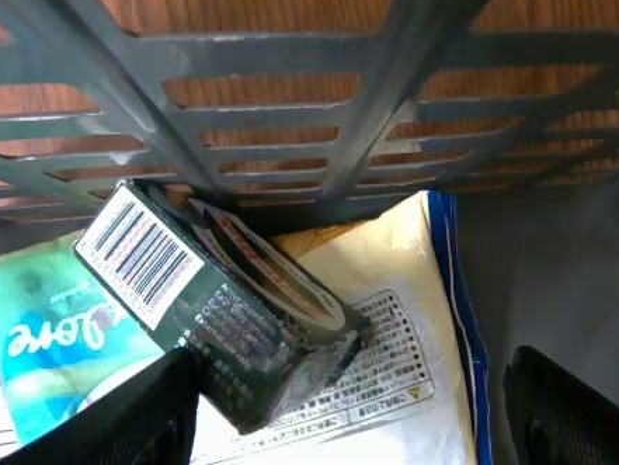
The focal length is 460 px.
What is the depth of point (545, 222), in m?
0.184
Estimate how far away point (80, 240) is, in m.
0.108
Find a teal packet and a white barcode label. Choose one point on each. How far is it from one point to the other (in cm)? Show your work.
Teal packet: at (72, 346), depth ~ 11.7 cm
White barcode label: at (128, 246), depth ~ 10.6 cm
Offset in the image plane ~ 3.3 cm
Depth offset = 11.7 - 10.6 = 1.1 cm
Straight-line distance = sqrt(offset in the image plane**2 + depth offset**2) = sqrt(3.3**2 + 1.1**2) = 3.5 cm
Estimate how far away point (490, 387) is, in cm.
18.2
